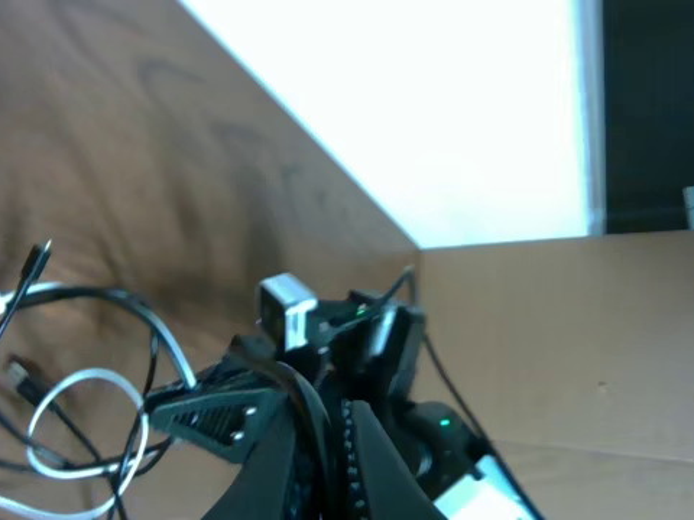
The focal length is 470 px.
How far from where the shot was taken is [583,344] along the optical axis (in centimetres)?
91.3

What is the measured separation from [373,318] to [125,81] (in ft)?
1.022

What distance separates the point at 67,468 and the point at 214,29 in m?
0.475

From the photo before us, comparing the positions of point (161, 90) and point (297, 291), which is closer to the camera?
point (297, 291)

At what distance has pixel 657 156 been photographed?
0.758 m

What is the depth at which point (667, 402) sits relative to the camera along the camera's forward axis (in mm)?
829

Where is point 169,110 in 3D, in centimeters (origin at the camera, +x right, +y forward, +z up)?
(-18.0, 46.7, 15.2)

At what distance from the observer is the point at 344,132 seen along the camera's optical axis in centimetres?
72.0

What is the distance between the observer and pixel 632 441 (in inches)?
32.72

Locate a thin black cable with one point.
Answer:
[321,419]

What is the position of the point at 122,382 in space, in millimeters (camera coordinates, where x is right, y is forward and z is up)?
(-196, 399, -106)

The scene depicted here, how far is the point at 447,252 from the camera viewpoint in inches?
42.94

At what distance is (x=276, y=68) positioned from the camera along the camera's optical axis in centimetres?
60.5

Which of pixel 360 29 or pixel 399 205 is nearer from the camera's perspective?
pixel 360 29

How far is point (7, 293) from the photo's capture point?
0.321 m

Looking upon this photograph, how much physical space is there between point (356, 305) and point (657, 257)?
788 mm

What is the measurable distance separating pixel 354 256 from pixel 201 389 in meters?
0.546

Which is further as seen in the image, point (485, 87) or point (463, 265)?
point (463, 265)
